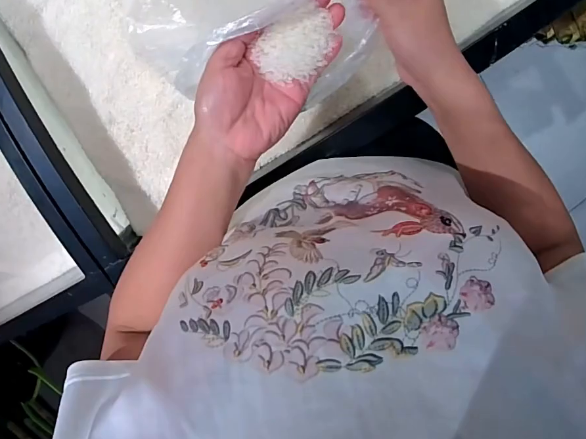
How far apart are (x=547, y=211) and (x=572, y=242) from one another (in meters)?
0.050

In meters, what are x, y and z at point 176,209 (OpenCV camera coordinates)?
(-0.091, -0.007, 0.311)

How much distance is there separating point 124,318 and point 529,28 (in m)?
0.489

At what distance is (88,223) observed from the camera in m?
0.442

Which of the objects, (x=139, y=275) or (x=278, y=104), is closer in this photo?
(x=278, y=104)

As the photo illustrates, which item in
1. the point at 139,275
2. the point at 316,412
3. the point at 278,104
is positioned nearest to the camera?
the point at 316,412

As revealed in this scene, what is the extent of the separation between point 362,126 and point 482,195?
0.146 meters

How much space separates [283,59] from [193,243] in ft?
0.523

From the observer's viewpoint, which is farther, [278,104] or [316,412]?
[278,104]

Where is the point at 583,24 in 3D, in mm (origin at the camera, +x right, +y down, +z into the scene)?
(513, -295, 499)

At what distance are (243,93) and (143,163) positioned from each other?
27.1cm

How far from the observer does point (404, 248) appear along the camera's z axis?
0.708 ft

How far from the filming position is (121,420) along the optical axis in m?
0.180

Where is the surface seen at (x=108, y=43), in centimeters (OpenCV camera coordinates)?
(-23.6, -22.4, 44.7)

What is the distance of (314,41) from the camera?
0.284m

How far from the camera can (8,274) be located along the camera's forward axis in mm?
703

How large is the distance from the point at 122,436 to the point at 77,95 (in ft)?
1.482

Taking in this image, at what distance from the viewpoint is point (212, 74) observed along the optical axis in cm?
27.2

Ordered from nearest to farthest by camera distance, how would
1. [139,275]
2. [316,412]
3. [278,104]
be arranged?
[316,412] < [278,104] < [139,275]

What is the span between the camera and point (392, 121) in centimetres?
39.6

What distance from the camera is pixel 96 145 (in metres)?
0.492

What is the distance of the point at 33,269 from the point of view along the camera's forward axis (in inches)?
27.23
